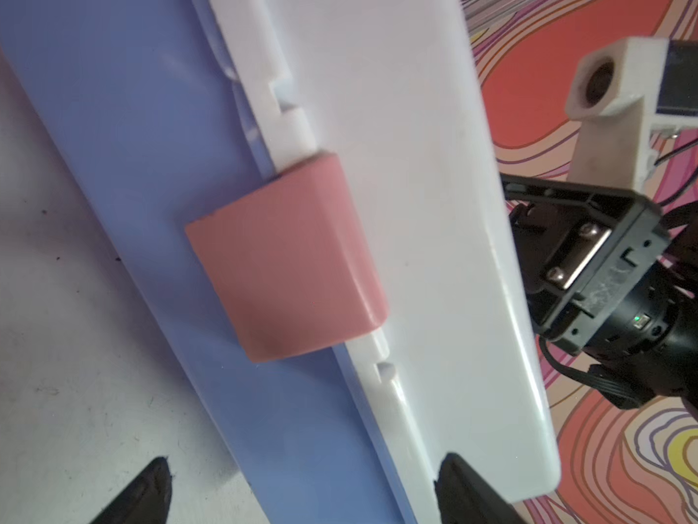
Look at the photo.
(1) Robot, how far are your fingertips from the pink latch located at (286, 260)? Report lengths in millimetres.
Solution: 58
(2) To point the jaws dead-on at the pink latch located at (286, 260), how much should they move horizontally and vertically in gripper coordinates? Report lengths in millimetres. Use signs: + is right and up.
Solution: (-3, 54)
